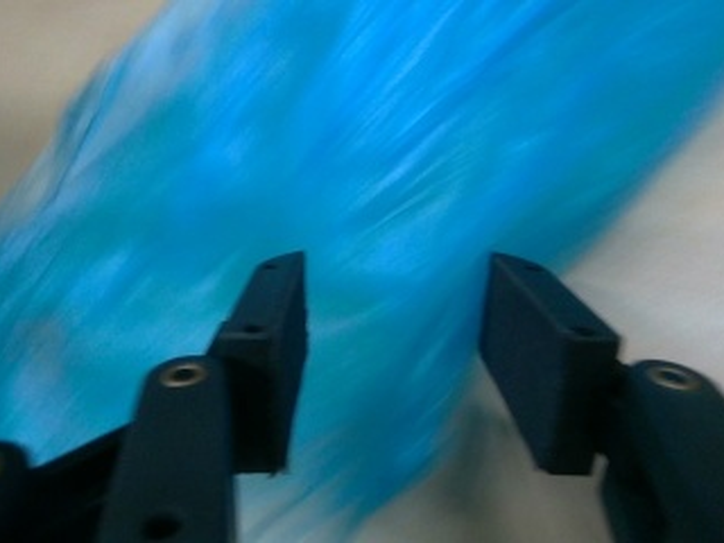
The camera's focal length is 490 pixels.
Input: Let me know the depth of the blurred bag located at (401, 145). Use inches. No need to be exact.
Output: 6 inches
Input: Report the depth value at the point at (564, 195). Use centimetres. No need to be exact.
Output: 12 centimetres
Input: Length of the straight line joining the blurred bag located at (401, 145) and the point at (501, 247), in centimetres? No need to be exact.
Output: 5 centimetres
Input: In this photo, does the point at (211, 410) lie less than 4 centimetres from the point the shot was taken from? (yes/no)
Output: no
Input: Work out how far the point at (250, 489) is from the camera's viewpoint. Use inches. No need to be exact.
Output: 4 inches
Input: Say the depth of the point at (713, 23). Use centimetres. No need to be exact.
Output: 13 centimetres
